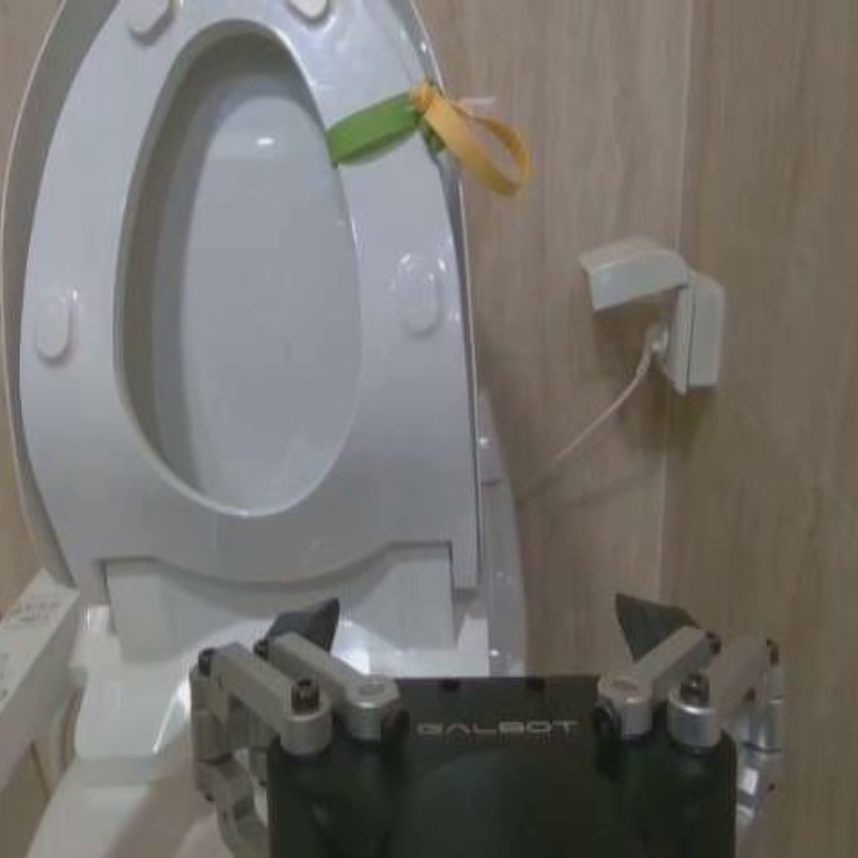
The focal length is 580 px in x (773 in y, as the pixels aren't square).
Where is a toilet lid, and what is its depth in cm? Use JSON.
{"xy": [247, 397], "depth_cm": 54.5}
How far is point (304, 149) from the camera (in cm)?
51.1
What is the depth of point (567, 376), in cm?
86.1
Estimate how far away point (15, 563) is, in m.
0.91
